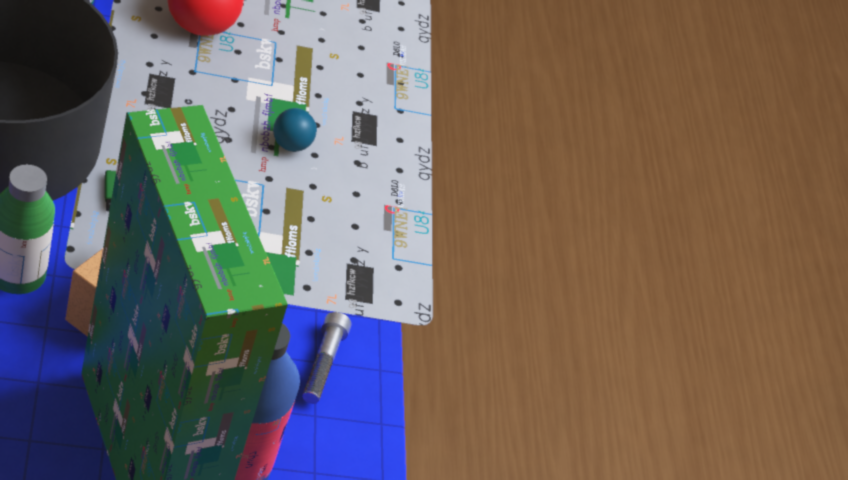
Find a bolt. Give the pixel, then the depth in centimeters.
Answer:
[326, 354], 147.3 centimeters

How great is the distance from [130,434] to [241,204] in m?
0.24

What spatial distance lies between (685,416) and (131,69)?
1334 mm

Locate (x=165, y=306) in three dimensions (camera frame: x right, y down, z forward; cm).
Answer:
(-18.0, 4.6, 116.8)

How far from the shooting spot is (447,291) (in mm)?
2755

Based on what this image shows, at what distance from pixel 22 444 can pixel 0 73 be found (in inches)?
16.81

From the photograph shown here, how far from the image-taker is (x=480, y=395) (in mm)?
2628

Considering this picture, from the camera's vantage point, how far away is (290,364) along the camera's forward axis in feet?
4.26

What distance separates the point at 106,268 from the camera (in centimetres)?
129.8

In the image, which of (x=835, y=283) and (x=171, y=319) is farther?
(x=835, y=283)

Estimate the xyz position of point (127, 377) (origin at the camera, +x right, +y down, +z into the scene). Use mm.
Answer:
(-227, 105, 1284)

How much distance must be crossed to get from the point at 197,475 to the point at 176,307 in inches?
6.24

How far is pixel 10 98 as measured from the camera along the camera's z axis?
5.253ft

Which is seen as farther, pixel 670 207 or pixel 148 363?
pixel 670 207

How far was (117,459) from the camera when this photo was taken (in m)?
1.34

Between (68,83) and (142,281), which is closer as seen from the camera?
(142,281)

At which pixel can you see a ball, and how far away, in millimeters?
[294, 129], 1624 millimeters

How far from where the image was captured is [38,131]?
4.750 ft

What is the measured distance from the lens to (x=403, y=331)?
2.67m
